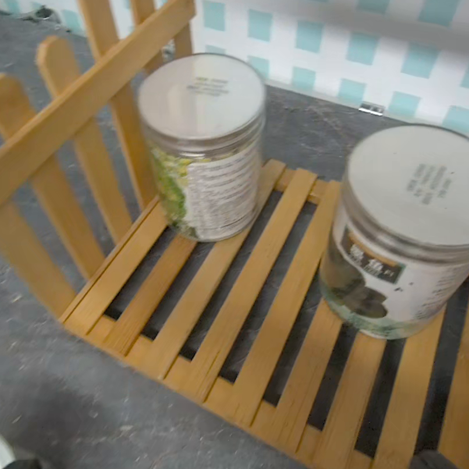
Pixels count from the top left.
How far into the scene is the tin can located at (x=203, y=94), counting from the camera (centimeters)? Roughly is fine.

26cm

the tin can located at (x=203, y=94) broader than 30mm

Yes

